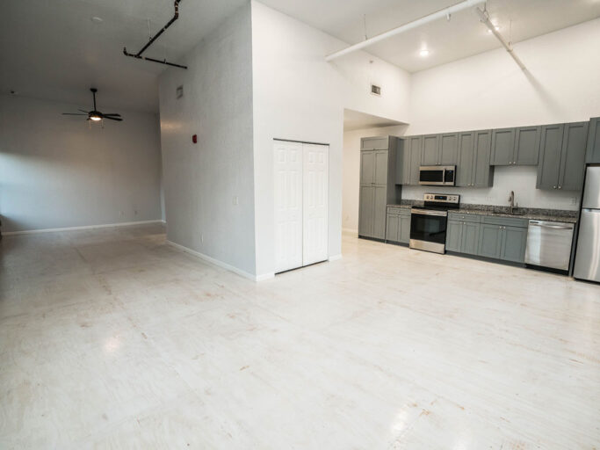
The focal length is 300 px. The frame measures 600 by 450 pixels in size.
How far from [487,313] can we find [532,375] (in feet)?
3.70

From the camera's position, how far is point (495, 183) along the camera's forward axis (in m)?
5.74

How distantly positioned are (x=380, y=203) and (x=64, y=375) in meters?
6.05

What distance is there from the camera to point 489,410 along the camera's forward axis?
195 centimetres

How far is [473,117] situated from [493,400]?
5.67 metres

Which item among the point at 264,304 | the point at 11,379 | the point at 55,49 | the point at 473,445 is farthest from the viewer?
the point at 55,49

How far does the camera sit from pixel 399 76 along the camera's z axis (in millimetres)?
6531

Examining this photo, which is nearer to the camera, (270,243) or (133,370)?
(133,370)

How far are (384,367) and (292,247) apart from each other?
2745 millimetres

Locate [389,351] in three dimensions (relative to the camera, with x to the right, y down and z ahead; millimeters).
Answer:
(801, 1123, 2643)

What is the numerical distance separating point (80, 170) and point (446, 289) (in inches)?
404

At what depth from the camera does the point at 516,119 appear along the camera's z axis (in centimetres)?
544

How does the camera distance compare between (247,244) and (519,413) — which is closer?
(519,413)

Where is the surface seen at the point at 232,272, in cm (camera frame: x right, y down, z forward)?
(-109, 78, 489)

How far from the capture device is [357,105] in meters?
5.66

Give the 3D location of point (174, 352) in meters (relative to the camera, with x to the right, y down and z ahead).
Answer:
(-1.11, 1.13, 2.69)

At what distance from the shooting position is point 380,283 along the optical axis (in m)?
4.34

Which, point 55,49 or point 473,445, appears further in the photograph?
point 55,49

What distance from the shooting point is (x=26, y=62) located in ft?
19.6

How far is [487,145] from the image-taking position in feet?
18.1

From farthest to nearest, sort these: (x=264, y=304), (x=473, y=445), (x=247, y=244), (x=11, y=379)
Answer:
(x=247, y=244) > (x=264, y=304) > (x=11, y=379) > (x=473, y=445)

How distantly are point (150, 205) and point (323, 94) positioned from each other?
26.5ft

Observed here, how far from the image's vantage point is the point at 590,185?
4.13 m
